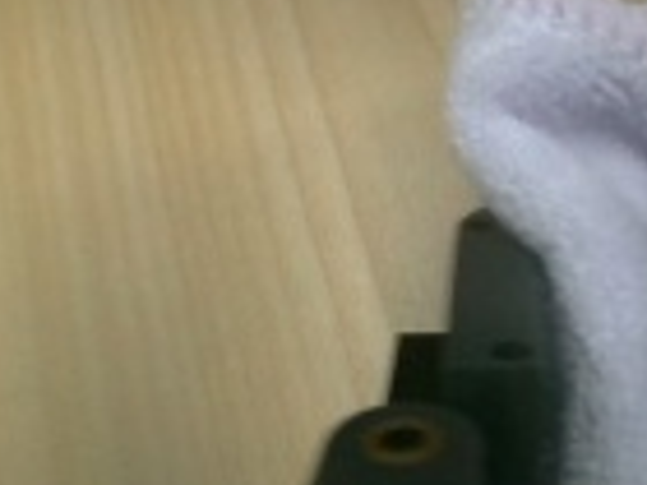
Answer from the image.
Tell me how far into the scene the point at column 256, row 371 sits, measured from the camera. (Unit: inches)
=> Around 4.9 in.
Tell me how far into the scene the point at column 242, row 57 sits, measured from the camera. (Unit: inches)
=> Around 5.8 in.
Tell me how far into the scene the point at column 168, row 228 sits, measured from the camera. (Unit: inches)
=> Around 5.4 in.
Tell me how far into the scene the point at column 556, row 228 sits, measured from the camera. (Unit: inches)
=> Around 3.6 in.
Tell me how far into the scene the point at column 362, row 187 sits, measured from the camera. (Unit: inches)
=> Around 5.3 in.
